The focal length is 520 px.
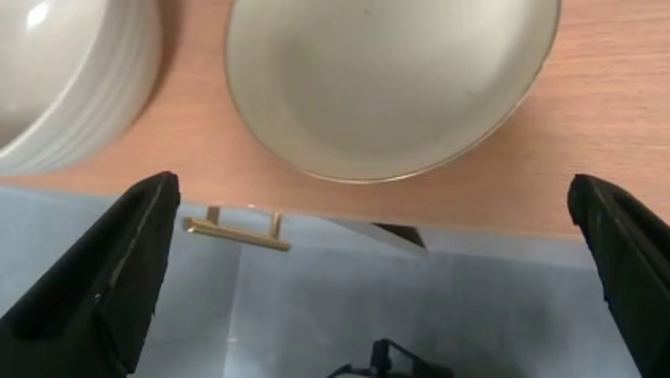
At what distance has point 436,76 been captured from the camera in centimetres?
24.6

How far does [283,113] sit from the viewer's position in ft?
0.870

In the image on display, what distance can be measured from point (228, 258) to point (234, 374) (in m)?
0.255

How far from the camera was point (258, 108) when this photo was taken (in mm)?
255

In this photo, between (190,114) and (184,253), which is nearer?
(190,114)

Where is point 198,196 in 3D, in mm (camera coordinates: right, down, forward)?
(-75, 4, 284)

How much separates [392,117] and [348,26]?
0.058m

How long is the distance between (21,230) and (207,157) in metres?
0.512

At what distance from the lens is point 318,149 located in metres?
0.252

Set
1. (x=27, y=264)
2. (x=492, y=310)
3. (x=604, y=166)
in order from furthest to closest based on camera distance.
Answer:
1. (x=492, y=310)
2. (x=27, y=264)
3. (x=604, y=166)

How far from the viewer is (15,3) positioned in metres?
0.312

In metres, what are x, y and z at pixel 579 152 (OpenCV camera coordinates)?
(0.102, -0.015, 0.214)

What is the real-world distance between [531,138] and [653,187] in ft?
0.165

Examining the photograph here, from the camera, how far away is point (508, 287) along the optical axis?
3.012 ft

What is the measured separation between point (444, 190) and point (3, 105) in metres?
0.252

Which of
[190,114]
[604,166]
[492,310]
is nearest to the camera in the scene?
[604,166]

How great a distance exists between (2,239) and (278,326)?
56.9cm

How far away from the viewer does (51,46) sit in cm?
31.9

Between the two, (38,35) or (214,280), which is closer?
(38,35)

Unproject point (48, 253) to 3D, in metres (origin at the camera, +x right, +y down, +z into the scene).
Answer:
(-0.389, 0.088, 0.699)

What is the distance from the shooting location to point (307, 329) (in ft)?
3.443

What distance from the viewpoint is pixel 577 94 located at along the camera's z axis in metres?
0.220

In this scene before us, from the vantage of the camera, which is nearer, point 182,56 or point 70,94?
point 70,94
